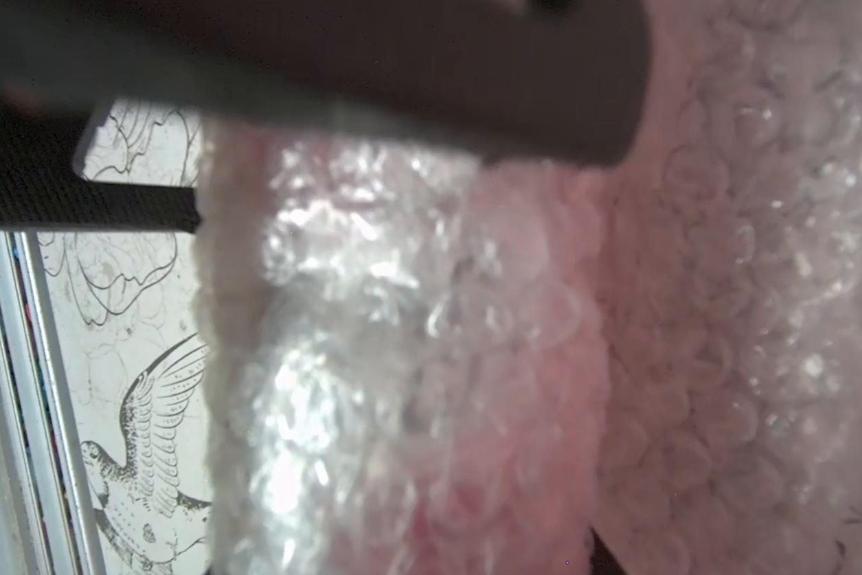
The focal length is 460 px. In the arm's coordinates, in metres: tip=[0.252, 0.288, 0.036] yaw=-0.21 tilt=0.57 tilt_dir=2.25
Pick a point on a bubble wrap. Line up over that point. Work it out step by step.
Bubble wrap: at (809, 42)
Going straight down, the gripper lands at: (466, 457)
Offset right in the picture ≈ 0.063 m
Offset up in the picture ≈ 0.088 m
Picture right, in the arm's axes = (cos(yaw), sin(yaw)) = (cos(-0.21), sin(-0.21)) = (0.978, -0.208)
Picture up, in the arm's axes = (-sin(yaw), cos(yaw)) = (0.208, 0.978)
Move = offset right × picture right + offset up × picture up = 0.063 × (0.978, -0.208) + 0.088 × (0.208, 0.978) = (0.080, 0.073) m
Target = tip + move = (0.252, 0.288) + (0.080, 0.073) = (0.332, 0.361) m
Distance to move = √(0.080² + 0.073²) = 0.108 m
Lined up before the move (within 0.02 m)? 0.108 ≥ 0.02, so no
